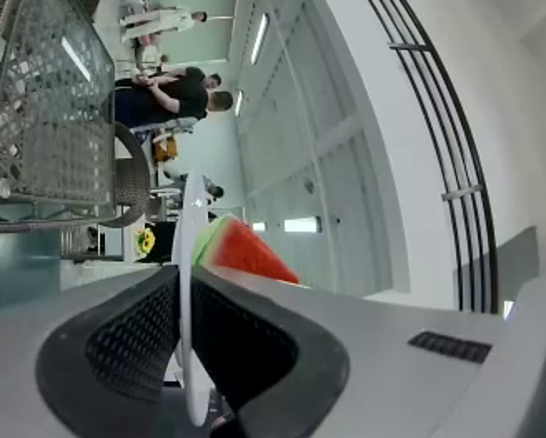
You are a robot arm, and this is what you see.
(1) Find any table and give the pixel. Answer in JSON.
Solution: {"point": [20, 107]}
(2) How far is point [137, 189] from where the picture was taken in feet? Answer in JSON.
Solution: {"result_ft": 3.6}
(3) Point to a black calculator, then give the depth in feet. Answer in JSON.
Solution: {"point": null, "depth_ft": null}
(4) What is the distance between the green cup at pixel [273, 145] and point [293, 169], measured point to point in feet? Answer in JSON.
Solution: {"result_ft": null}
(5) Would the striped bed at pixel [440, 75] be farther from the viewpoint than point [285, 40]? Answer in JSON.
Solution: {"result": null}
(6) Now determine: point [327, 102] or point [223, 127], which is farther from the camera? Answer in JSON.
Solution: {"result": "point [223, 127]"}
